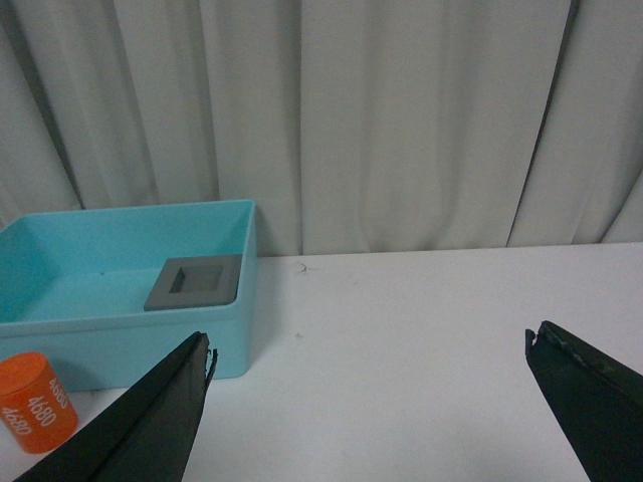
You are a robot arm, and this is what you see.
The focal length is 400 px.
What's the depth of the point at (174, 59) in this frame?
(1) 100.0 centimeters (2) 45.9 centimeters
2
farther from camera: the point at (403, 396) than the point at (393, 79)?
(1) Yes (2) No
2
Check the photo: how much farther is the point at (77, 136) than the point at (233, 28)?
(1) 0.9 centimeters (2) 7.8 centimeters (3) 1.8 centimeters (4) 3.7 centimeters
2
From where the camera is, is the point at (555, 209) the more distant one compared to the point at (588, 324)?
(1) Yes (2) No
1
